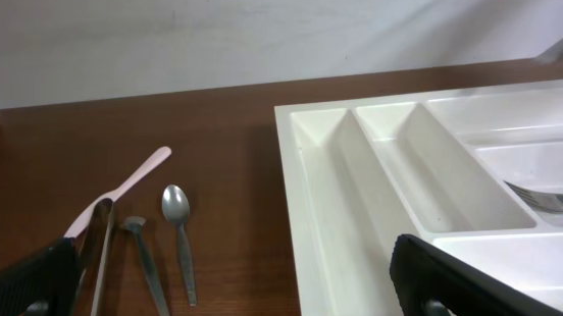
If the frame stays fixed, which way must the picture move to put the white tray at x=401, y=161 in the centre, left or right?
Answer:
left
Scanning this image right to left, as in Arabic, would you reach the spoon at x=173, y=198 after or before the centre?
Answer:
after
